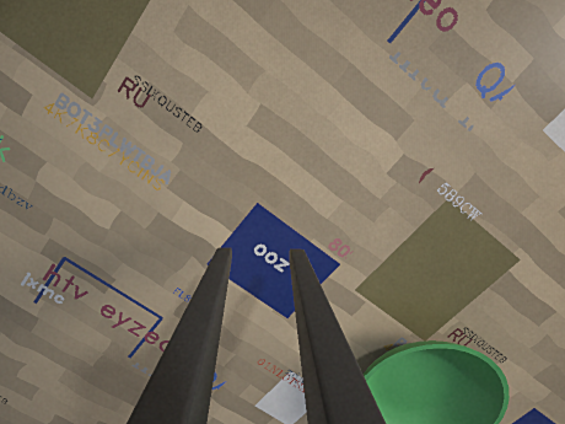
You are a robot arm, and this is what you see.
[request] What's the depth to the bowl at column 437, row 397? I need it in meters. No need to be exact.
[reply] Roughly 0.21 m.
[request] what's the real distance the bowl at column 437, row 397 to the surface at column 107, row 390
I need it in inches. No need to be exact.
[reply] Roughly 9 in.
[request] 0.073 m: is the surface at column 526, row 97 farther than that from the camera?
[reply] Yep.
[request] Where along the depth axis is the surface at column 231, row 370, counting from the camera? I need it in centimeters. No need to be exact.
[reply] Roughly 20 cm.
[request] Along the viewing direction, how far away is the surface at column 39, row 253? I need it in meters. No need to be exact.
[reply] Roughly 0.16 m.
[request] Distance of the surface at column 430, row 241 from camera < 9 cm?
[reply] Nope.
